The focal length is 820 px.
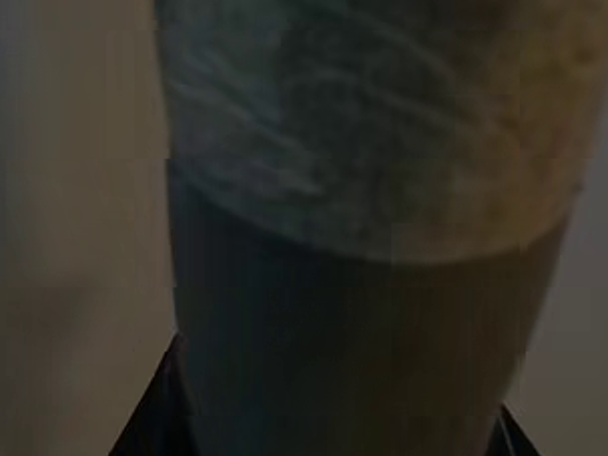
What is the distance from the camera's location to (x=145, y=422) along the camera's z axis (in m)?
0.076

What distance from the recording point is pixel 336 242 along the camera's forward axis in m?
0.051

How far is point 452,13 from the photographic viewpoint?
0.154 ft

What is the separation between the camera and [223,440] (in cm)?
6.2

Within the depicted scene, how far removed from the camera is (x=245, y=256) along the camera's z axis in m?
0.054
